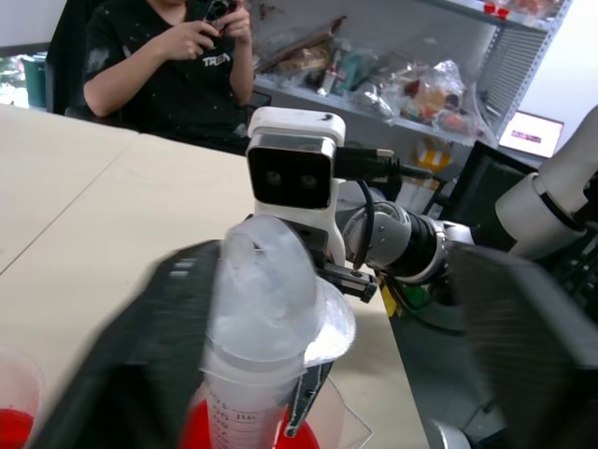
**Question:** farther from camera: pixel column 145, row 26 than the syringe at column 245, row 408? Return JSON.
**Answer:** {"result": true}

**Question:** Pick the nearer of pixel column 246, row 53 and pixel column 90, row 171. Return JSON.
**Answer:** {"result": "pixel column 90, row 171"}

**Question:** how far away is pixel column 576, row 139 from the camera in this shot
Answer in inches. Return JSON.
**Answer:** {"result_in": 11.0}

**Question:** What is the distance between the camera and pixel column 320, row 123, in inches? Return JSON.
**Answer:** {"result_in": 7.3}

